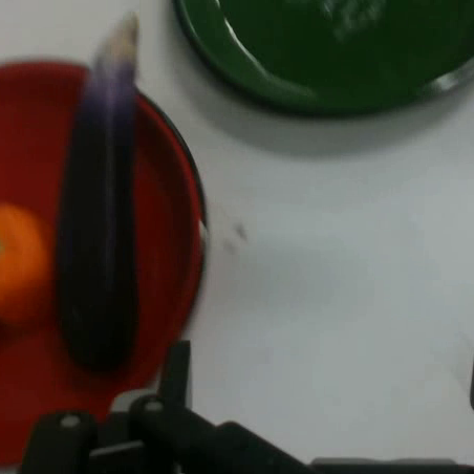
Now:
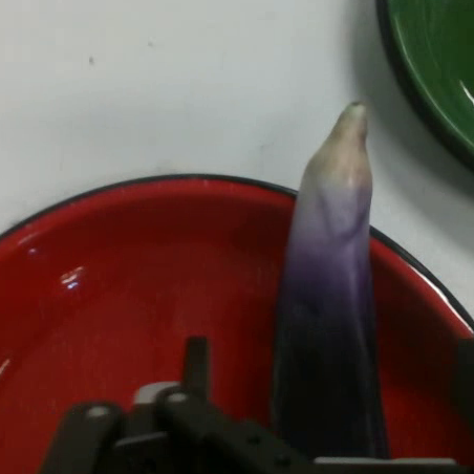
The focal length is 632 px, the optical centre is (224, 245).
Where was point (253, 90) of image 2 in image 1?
[109, 19]
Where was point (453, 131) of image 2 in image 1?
[199, 43]
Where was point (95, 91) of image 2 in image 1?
[10, 14]
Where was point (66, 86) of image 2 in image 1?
out of view
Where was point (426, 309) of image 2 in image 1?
[167, 143]
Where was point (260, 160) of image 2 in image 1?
hidden
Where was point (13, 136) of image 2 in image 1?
out of view
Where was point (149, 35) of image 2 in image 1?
out of view
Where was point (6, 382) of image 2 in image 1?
out of view
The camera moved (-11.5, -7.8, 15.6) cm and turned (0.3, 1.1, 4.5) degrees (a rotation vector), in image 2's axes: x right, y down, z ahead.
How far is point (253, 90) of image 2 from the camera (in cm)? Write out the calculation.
Match in image 1: (109, 19)
Lens distortion: small
With the camera's turn undone = (109, 19) rotated by (-0.3, -1.1, -4.5) degrees = (79, 32)
Disparity in x = 79 - 253 = -174 px
Pixels from centre = 79 - 224 = -145 px
Depth = (focal length * move right - pixels from centre * move ahead) / disparity = (632 * (-11.5) - (-145) * 15.6) / (-174) = (-7268 - (-2262)) / (-174) = -5006 / (-174) = 28.8 cm
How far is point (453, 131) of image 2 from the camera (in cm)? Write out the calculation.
Match in image 1: (199, 43)
Lens distortion: small
With the camera's turn undone = (199, 43) rotated by (-0.3, -1.1, -4.5) degrees = (171, 49)
Disparity in x = 171 - 453 = -282 px
Pixels from centre = 171 - 224 = -53 px
Depth = (focal length * move right - pixels from centre * move ahead) / disparity = (632 * (-11.5) - (-53) * 15.6) / (-282) = (-7268 - (-826.8)) / (-282) = -6441.2 / (-282) = 22.8 cm
